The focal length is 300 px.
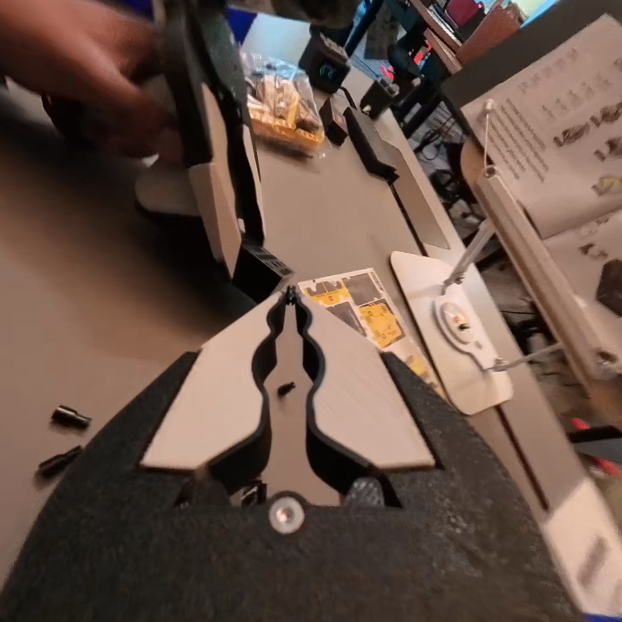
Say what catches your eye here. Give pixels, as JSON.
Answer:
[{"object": "tiny black pin", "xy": [291, 293]}]

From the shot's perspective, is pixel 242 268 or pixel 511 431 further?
pixel 511 431

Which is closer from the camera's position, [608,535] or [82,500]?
[82,500]

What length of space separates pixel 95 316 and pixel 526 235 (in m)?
0.339

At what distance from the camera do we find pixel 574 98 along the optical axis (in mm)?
300

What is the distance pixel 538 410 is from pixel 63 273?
23.45 inches

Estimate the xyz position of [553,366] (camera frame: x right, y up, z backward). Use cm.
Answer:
(211.0, -50.1, -273.6)

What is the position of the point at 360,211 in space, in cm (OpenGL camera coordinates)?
(6.6, 13.7, -43.1)

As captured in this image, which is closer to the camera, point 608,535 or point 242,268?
point 242,268

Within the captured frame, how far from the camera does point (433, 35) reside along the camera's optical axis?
1897 mm

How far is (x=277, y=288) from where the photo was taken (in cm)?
19.9

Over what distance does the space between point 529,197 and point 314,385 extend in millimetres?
308

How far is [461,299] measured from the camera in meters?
0.475

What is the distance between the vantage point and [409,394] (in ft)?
0.268

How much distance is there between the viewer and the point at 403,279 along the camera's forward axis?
40.3cm

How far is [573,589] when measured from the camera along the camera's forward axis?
31.5 cm

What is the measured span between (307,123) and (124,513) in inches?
16.56

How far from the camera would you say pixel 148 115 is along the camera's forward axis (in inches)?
6.33
